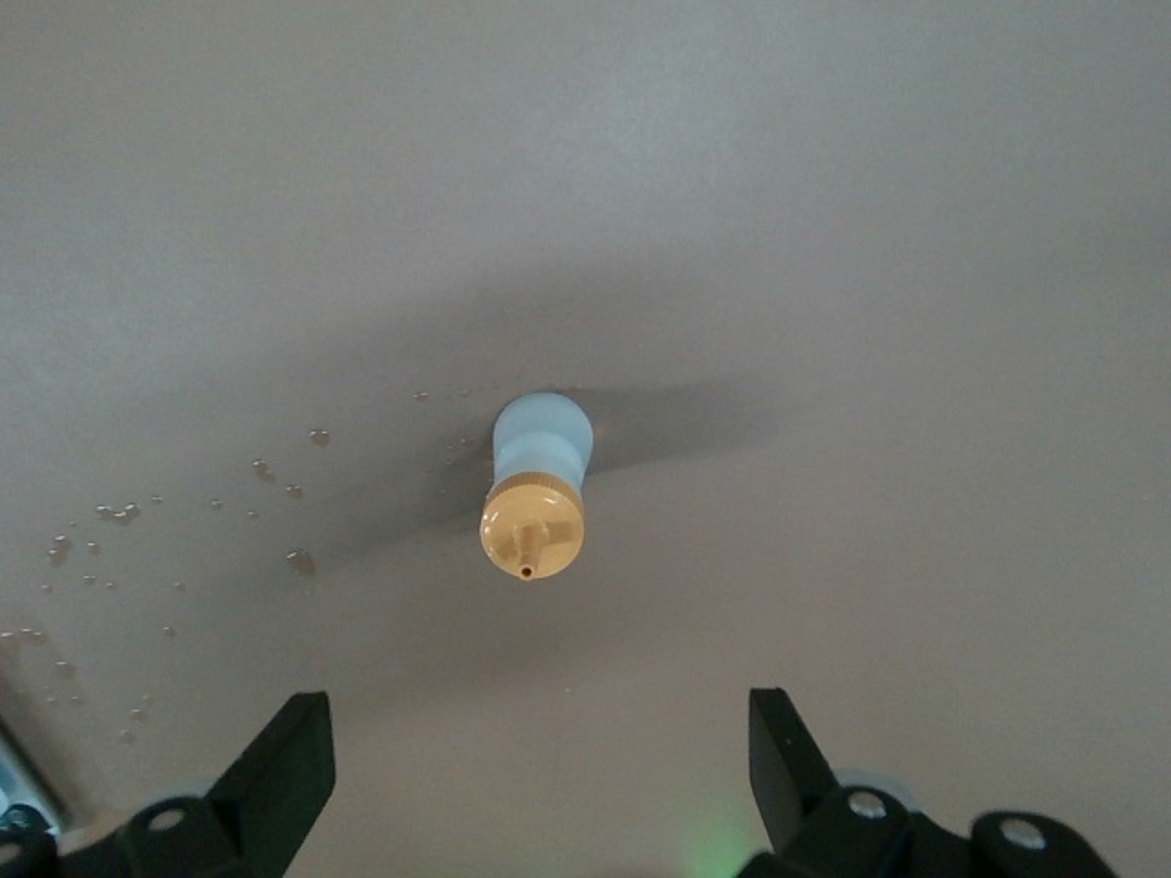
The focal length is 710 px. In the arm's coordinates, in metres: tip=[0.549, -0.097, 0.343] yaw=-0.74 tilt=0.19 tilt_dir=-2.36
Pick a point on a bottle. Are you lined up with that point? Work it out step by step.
Bottle: at (537, 481)
Where the gripper would land: (573, 374)
Offset right in the picture ~ -0.016 m
Offset up in the picture ~ -0.024 m
Picture right, in the arm's axes = (cos(yaw), sin(yaw)) = (cos(-0.74), sin(-0.74)) = (0.738, -0.674)
Picture up, in the arm's axes = (-sin(yaw), cos(yaw)) = (0.674, 0.738)
Move = offset right * picture right + offset up * picture up = -0.016 * (0.738, -0.674) + (-0.024) * (0.674, 0.738) = (-0.028, -0.007) m
Target = tip + move = (0.549, -0.097) + (-0.028, -0.007) = (0.521, -0.104) m
Length of the move = sqrt((-0.028)**2 + (-0.007)**2) = 0.029 m
Lined up (within 0.02 m)? 0.029 >= 0.02, so no
